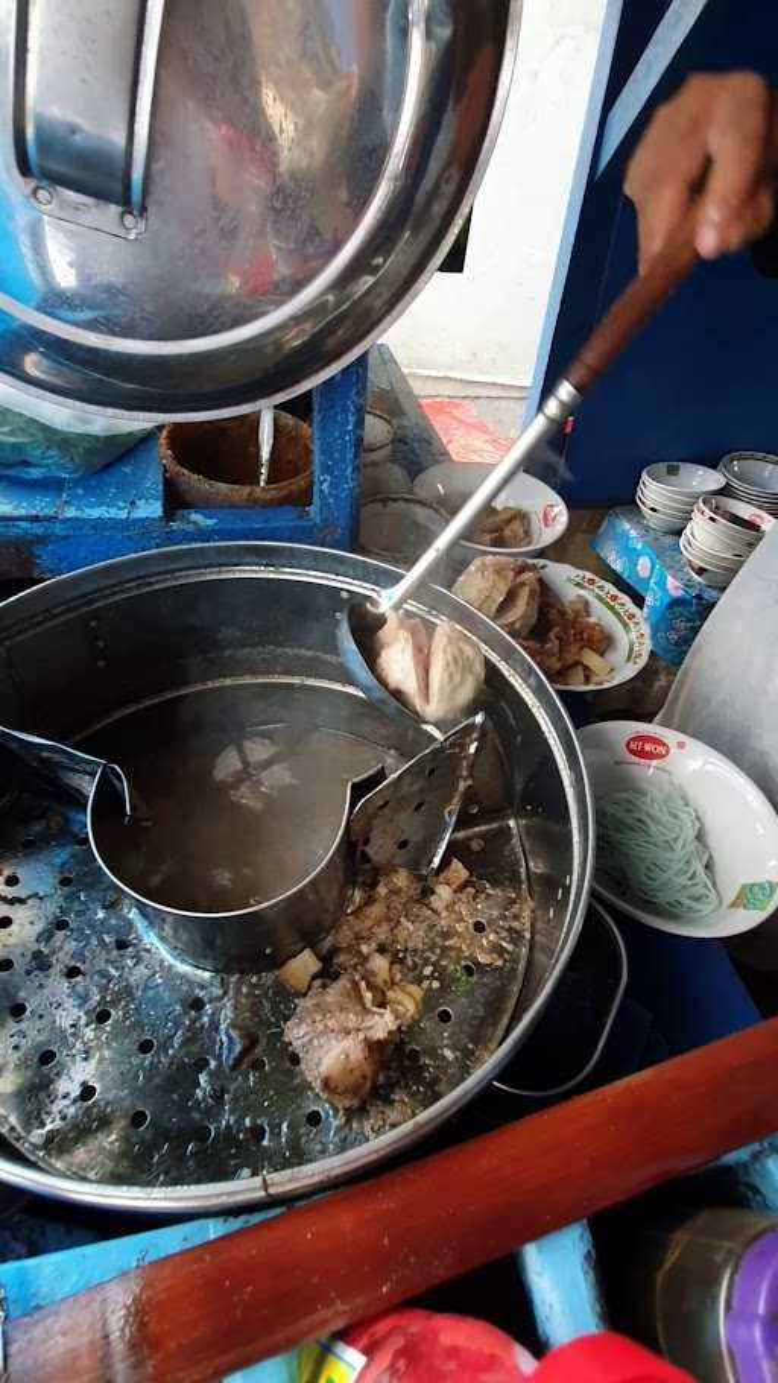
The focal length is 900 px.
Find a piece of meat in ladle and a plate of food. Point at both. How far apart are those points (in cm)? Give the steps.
Piece of meat in ladle: at (429, 667), depth: about 59.8 cm
Plate of food: at (561, 619), depth: about 90.1 cm
Difference in the image plane: about 15.6 cm
Depth difference = 90.1 - 59.8 = 30.3 cm
Straight-line distance = sqrt(difference in the image plane^2 + depth difference^2) = sqrt(15.6^2 + 30.3^2) = 34.1 cm
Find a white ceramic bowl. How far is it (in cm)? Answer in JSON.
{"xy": [512, 496], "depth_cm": 104.3}
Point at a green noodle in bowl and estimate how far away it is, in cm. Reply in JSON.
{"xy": [657, 850], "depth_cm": 66.3}
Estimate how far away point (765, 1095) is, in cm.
39.7
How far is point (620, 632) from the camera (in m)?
0.910
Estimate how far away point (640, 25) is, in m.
0.954
